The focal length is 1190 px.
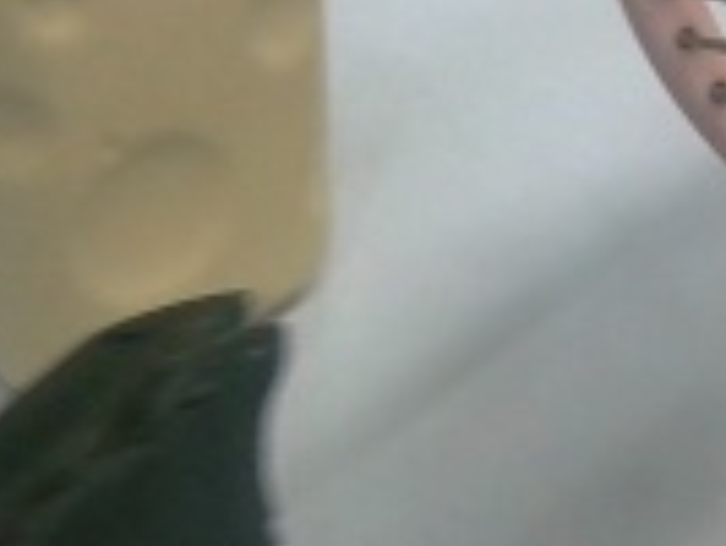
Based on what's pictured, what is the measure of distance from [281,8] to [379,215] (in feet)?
0.31

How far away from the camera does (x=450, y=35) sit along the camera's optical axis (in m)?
0.40

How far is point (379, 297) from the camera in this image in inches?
11.94

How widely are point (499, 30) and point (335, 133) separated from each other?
0.08 metres

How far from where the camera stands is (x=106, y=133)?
0.753ft

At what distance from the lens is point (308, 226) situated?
11.18 inches

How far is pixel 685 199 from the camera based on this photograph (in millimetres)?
330

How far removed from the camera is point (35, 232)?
0.24 meters

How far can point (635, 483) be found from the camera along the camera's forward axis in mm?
257

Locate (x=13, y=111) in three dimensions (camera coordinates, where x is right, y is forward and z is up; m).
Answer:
(-0.056, 0.219, 0.027)

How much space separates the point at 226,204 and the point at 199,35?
1.60 inches

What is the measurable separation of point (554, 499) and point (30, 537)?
0.20 metres

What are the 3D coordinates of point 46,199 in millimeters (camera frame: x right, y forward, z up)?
(-54, 231, 13)

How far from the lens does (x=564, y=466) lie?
10.27 inches

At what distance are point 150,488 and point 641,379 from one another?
0.720 ft

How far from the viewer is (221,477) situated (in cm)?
8.3

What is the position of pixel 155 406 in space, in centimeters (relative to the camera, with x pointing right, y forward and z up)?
(-1.2, 7.9, -0.8)

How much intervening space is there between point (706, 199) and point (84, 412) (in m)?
0.28
